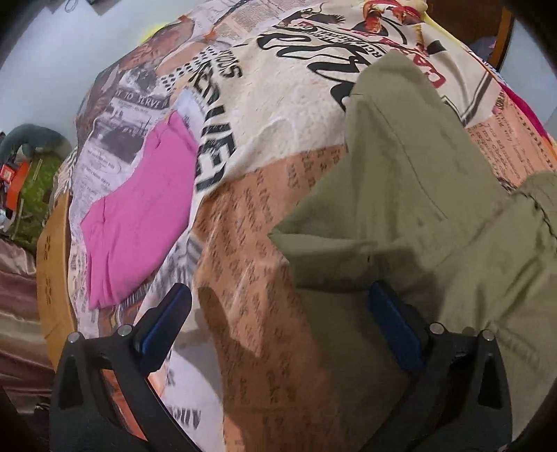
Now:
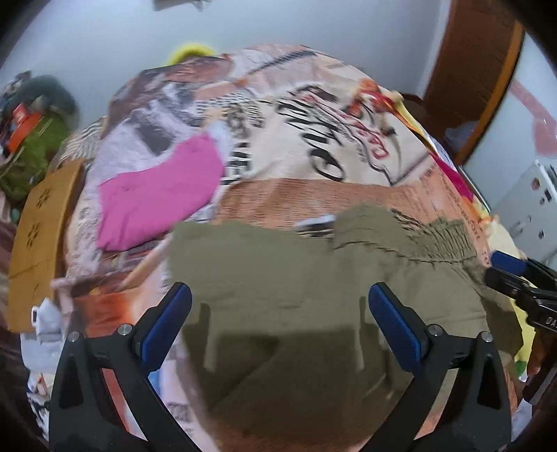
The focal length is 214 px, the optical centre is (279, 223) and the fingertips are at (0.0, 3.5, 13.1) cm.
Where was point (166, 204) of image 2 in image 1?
[145, 232]
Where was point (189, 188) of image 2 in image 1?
[162, 203]
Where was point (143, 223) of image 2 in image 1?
[125, 266]
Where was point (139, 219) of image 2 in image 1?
[120, 262]
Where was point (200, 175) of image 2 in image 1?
[172, 177]
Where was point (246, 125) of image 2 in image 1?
[215, 80]
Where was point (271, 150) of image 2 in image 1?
[262, 105]
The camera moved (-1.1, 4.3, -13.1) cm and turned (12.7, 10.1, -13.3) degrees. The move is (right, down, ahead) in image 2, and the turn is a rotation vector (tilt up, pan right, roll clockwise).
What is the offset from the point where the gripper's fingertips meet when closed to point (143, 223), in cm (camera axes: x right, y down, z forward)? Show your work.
Match in image 1: (125, 266)
Lens distortion: too large to triangulate
Estimated depth: about 27.9 cm
Right of the camera: about -20.8 cm
Down from the camera: about -0.1 cm
From the fingertips = (right, down, depth) - fingertips = (-20.8, -0.1, 27.9) - (0.0, 3.5, 13.1) = (-20.8, -3.6, 14.8) cm
Between the fingers? no
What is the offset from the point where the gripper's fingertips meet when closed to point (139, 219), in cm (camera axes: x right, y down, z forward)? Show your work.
Match in image 1: (120, 262)
Lens distortion: too large to triangulate
Estimated depth: about 28.1 cm
Right of the camera: about -21.8 cm
Down from the camera: about -0.6 cm
From the fingertips = (right, down, depth) - fingertips = (-21.8, -0.6, 28.1) - (0.0, 3.5, 13.1) = (-21.8, -4.1, 15.0) cm
Between the fingers? no
